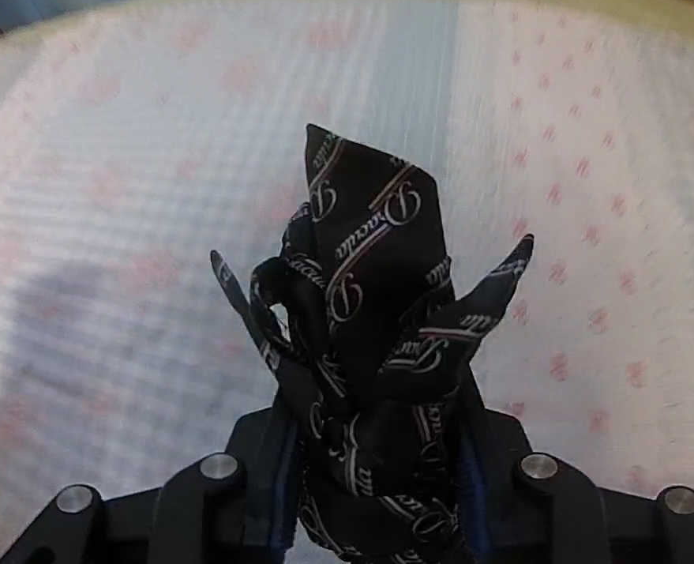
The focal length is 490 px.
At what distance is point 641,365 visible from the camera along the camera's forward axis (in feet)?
0.774

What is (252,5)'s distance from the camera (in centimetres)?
47.2

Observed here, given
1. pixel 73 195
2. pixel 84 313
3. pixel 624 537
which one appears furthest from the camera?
pixel 73 195

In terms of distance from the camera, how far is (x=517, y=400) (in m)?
0.242

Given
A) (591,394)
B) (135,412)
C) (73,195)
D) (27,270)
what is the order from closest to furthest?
1. (591,394)
2. (135,412)
3. (27,270)
4. (73,195)

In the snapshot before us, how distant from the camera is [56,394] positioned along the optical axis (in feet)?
0.920

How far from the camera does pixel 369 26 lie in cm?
41.6

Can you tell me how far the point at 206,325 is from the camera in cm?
29.2

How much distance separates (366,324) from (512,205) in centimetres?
23.0

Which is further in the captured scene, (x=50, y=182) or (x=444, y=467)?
(x=50, y=182)

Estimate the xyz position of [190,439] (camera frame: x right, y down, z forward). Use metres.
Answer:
(-0.089, 0.090, 0.258)

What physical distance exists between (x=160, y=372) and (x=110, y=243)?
117 millimetres

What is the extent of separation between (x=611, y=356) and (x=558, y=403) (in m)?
0.042

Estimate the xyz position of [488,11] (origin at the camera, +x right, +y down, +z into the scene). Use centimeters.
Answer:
(13.4, -25.9, 40.3)

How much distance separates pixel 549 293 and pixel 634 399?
81 mm

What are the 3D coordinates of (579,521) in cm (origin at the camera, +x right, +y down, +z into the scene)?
(3.5, 3.8, 6.2)

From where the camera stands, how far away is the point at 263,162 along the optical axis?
349 mm

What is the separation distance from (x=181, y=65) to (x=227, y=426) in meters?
0.357

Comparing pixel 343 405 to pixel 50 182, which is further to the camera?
pixel 50 182

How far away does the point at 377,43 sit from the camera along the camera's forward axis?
1.316ft

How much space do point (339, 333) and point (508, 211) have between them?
0.230m

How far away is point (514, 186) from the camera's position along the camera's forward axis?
307 millimetres

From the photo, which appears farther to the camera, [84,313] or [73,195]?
[73,195]
